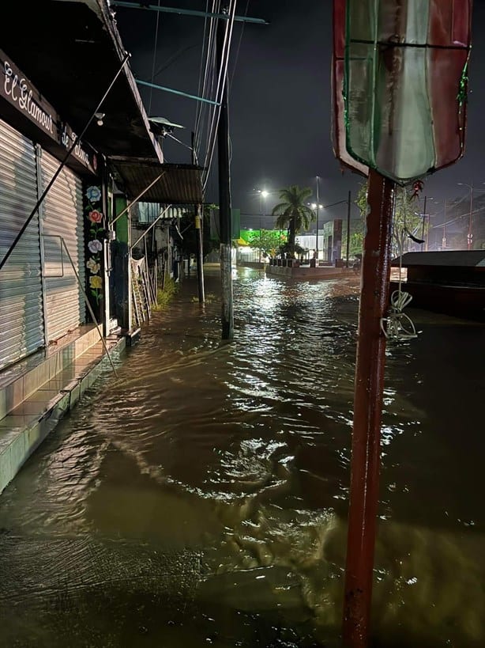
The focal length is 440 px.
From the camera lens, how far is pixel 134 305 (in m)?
11.8

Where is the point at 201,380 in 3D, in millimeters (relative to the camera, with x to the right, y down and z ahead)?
(-651, 910, 7109)

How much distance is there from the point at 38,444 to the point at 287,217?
40.7 meters

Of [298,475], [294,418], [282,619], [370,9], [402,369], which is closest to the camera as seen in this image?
[370,9]

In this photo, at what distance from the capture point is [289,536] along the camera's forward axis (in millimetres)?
3141

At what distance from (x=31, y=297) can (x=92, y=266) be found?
292cm

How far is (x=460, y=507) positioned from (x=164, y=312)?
41.8ft

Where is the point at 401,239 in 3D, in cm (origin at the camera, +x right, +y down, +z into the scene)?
(72, -38, 202)

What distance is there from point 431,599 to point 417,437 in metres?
2.48

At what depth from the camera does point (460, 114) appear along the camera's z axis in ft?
5.89

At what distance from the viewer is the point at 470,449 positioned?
4.61m

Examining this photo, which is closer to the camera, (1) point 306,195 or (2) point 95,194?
(2) point 95,194

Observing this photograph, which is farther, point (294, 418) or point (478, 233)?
point (478, 233)

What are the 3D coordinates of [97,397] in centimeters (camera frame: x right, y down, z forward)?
(-202, 102, 619)

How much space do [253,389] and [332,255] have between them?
6291cm

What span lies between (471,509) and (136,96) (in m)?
5.86

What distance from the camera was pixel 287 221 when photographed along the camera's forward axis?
43.4 m

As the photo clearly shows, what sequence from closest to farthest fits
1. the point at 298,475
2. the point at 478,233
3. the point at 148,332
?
the point at 298,475
the point at 148,332
the point at 478,233

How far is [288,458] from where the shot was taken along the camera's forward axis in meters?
4.38

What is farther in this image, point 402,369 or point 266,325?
point 266,325

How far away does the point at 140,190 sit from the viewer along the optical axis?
33.4ft

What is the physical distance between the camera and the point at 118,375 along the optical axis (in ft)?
24.2

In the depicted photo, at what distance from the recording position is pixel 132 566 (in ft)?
9.10
